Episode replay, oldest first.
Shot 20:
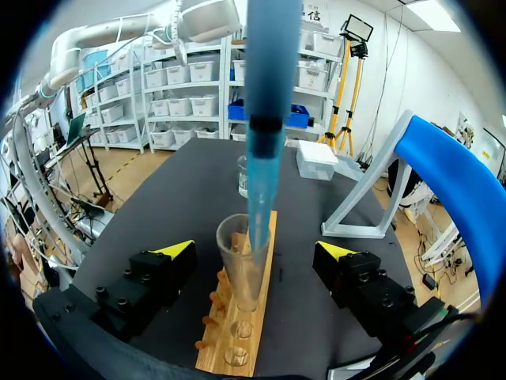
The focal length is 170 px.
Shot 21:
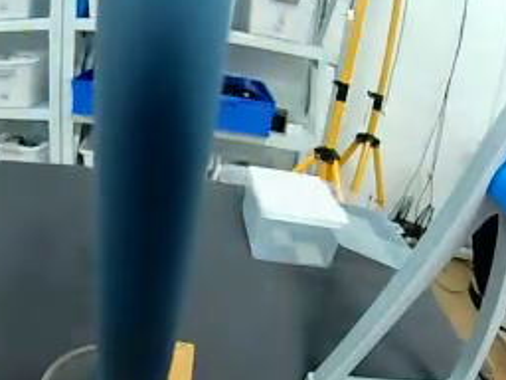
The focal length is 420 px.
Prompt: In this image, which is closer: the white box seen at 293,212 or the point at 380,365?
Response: Of the white box seen at 293,212 and the point at 380,365, nearest the camera position is the point at 380,365.

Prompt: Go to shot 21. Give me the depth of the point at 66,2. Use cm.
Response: The point at 66,2 is at a depth of 150.1 cm.

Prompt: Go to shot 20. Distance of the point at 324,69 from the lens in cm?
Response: From where the picture was taken, the point at 324,69 is about 120.8 cm away.

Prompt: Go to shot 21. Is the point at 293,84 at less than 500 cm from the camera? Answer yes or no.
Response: yes

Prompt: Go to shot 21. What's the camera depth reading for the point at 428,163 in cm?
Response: The camera is separated from the point at 428,163 by 248.4 cm.

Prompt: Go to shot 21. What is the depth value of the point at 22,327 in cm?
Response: From the lens, the point at 22,327 is about 30.3 cm away.

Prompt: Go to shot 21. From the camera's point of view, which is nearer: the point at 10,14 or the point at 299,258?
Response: In the comparison between the point at 10,14 and the point at 299,258, the closer to the camera is the point at 299,258.

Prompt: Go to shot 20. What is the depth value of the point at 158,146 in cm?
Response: In camera coordinates, the point at 158,146 has a depth of 206.3 cm.

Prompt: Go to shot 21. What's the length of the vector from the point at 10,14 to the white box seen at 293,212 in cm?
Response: Taking depth into account, the point at 10,14 and the white box seen at 293,212 are 171.3 cm apart.

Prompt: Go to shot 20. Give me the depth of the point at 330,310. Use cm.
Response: The depth at the point at 330,310 is 18.3 cm.

